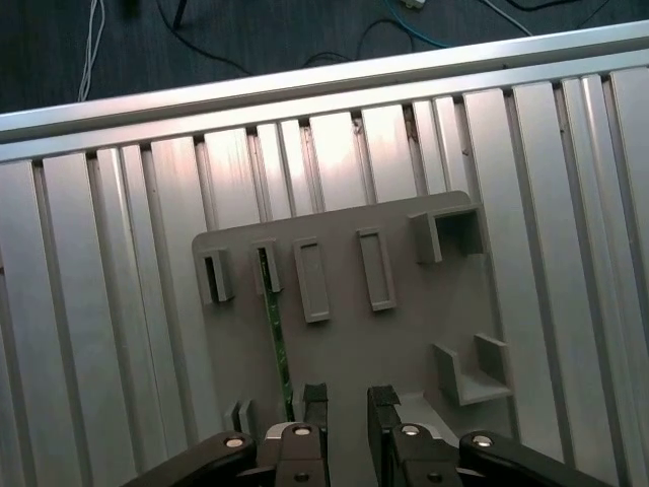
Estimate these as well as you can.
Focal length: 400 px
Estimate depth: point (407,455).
roughly 10.1 centimetres
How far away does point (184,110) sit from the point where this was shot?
roughly 30.1 centimetres
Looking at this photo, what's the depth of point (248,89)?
roughly 29.9 centimetres
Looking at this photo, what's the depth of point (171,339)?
roughly 29.5 centimetres
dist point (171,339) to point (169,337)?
roughly 0.2 centimetres
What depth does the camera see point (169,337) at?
roughly 29.5 centimetres
